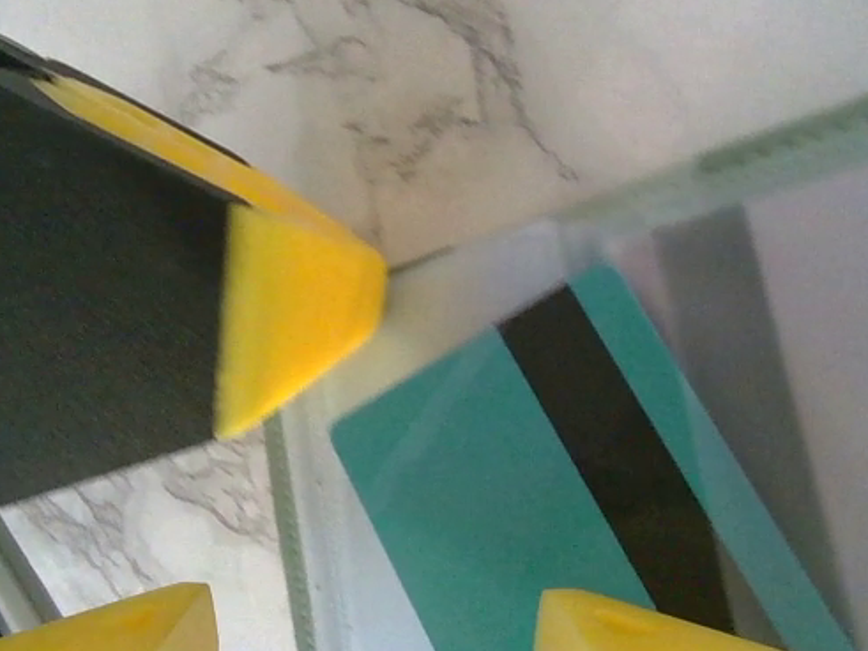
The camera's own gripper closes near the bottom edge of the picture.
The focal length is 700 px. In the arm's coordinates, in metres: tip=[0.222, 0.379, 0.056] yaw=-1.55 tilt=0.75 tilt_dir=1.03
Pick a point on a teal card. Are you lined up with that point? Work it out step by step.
Teal card: at (515, 508)
Spot straight below the gripper: (479, 565)
Error right in the image ≈ 0.005 m
Error up in the image ≈ 0.010 m
Image right, in the arm's axes = (cos(yaw), sin(yaw)) = (cos(-1.55), sin(-1.55)) = (0.021, -1.000)
Image up, in the arm's axes = (-sin(yaw), cos(yaw)) = (1.000, 0.021)
Move = error right × image right + error up × image up = 0.005 × (0.021, -1.000) + 0.010 × (1.000, 0.021) = (0.010, -0.005) m
Goal = tip + move = (0.222, 0.379) + (0.010, -0.005) = (0.232, 0.374) m
Length of the move = √(0.010² + (-0.005)²) = 0.011 m
Lined up (within 0.02 m)? 0.011 < 0.02, so yes
